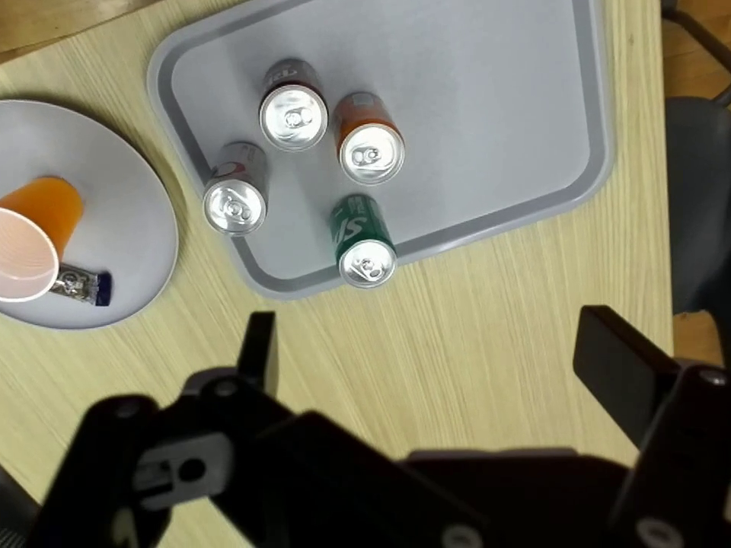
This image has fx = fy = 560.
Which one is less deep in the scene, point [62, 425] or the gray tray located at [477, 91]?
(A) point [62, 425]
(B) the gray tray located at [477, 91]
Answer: (B)
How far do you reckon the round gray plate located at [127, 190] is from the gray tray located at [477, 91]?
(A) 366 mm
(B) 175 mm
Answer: (A)
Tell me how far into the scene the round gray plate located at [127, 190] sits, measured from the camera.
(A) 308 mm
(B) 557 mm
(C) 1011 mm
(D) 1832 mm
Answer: (B)
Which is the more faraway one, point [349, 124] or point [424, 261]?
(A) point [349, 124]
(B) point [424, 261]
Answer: (B)
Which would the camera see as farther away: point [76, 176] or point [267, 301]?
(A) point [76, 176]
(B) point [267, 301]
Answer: (B)
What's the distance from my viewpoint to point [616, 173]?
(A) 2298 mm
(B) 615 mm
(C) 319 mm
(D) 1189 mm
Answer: (B)
